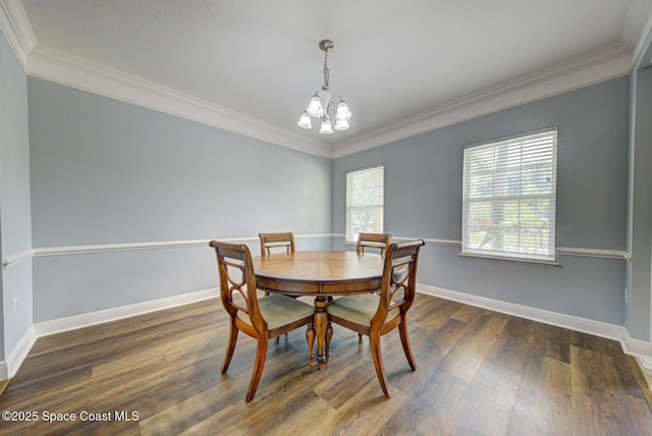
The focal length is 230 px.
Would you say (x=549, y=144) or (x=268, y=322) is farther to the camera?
(x=549, y=144)

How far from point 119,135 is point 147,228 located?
1008 millimetres

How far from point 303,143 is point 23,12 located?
3008 millimetres

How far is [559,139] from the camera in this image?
2283 mm

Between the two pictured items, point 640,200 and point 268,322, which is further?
point 640,200

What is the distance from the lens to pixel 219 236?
3.15 m

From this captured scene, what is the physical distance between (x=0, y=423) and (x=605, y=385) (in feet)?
11.5

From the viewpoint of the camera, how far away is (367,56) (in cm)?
209

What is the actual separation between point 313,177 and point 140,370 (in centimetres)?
343

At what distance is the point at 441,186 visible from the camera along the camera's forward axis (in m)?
3.11

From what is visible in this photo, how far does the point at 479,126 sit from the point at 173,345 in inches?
154

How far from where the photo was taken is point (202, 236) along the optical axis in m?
3.00

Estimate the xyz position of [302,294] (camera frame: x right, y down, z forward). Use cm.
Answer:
(-14, 46, 137)

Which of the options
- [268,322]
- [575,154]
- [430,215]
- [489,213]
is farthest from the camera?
[430,215]

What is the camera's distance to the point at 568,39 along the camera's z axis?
1.89 m

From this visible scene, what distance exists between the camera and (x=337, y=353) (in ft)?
6.06

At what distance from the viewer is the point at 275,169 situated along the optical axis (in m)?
3.75

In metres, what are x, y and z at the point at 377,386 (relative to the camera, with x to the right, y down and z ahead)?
(0.33, 1.08, 1.49)

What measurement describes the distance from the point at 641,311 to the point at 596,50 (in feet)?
7.21

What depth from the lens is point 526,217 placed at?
97.8 inches

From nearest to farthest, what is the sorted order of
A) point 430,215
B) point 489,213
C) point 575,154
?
point 575,154, point 489,213, point 430,215

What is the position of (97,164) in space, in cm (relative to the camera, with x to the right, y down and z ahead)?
(-227, -53, 230)

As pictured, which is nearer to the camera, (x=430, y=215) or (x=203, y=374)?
(x=203, y=374)
